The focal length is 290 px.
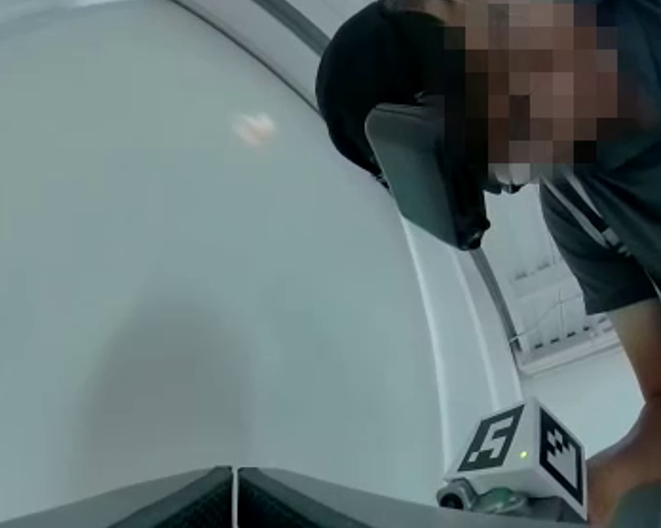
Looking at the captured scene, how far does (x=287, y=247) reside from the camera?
54.8cm

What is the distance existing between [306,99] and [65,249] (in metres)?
1.287

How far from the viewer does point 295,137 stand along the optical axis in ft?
2.974

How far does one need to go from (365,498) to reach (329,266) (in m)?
0.572

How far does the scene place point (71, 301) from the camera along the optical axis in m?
0.202

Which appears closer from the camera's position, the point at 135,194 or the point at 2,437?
the point at 2,437

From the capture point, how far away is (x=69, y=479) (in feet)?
0.406

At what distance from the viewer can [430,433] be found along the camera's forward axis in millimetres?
726

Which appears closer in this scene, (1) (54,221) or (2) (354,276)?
(1) (54,221)

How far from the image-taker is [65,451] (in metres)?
0.134

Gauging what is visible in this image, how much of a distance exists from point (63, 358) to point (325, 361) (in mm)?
394

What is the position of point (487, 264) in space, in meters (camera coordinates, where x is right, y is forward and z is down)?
(1.250, 2.356, -0.028)

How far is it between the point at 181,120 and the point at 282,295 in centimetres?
39.2

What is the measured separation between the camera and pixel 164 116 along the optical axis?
463 mm

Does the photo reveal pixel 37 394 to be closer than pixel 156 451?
Yes

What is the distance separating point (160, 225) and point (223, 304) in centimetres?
13.8

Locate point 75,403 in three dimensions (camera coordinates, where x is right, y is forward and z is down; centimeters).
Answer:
(-21.6, 16.1, 11.6)

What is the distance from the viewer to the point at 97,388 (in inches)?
7.26

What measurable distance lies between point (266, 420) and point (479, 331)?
90.7 centimetres

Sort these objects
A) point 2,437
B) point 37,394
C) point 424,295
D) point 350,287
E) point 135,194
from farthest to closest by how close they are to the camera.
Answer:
1. point 424,295
2. point 350,287
3. point 135,194
4. point 37,394
5. point 2,437

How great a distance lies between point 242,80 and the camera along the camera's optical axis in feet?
2.832

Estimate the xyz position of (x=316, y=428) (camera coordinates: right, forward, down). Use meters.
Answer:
(-0.009, 0.390, 0.242)

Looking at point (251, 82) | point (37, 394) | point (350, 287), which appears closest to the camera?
point (37, 394)
